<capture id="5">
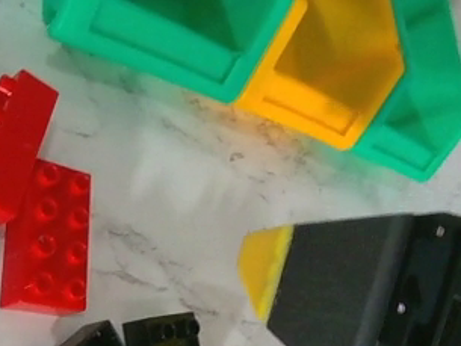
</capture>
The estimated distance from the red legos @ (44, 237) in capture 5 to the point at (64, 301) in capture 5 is 1 in.
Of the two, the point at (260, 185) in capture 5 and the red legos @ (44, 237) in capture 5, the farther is the point at (260, 185) in capture 5.
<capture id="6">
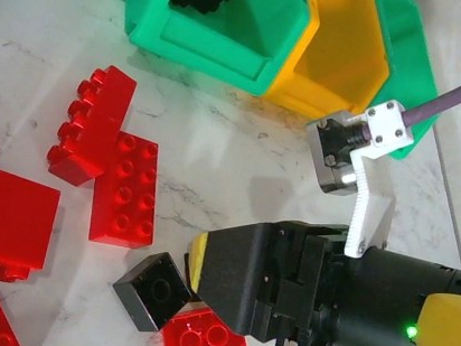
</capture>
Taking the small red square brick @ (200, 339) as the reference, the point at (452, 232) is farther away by 16 in.
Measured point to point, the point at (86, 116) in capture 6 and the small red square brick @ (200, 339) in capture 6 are 6 in apart.
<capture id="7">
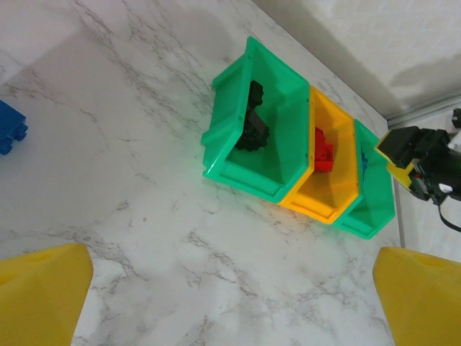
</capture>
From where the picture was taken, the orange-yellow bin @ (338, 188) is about 18 in away.
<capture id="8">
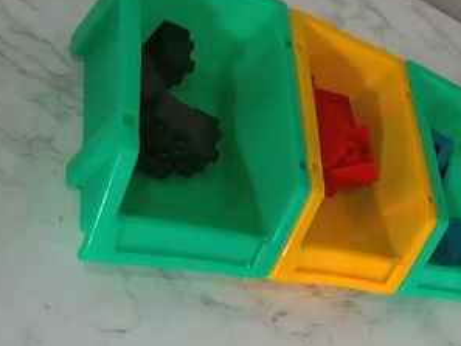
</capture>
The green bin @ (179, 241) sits 13 in from the camera.
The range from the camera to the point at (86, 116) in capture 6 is 9 in.
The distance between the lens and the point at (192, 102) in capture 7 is 15 in.
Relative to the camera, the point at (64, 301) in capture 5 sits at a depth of 9 in.
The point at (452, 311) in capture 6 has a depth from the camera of 4 in.
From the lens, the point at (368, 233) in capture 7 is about 20 in away.
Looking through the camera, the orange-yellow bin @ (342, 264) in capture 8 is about 16 in away.
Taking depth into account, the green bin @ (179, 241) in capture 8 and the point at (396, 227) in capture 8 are 7 in apart.
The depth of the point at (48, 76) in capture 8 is 15 in.
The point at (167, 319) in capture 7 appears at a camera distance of 11 in.
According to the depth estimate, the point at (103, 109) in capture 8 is 14 in from the camera.
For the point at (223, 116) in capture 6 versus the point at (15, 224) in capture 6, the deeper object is the point at (223, 116) in capture 6.
